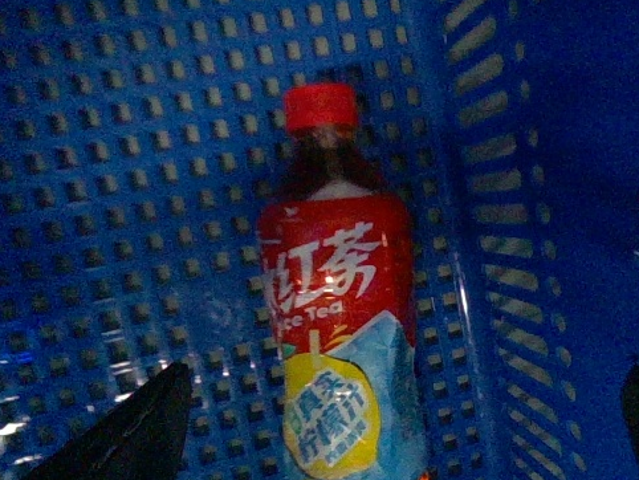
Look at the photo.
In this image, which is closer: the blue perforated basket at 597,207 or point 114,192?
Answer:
Pretty sure it's the blue perforated basket at 597,207.
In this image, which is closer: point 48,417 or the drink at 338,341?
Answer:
Pretty sure it's the drink at 338,341.
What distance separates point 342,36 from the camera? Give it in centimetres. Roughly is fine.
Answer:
Somewhere near 25 cm.
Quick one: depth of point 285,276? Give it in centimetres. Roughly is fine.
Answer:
Somewhere near 20 cm.
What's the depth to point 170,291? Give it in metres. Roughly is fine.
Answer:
Looks like 0.25 m.
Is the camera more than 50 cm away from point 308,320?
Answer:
no
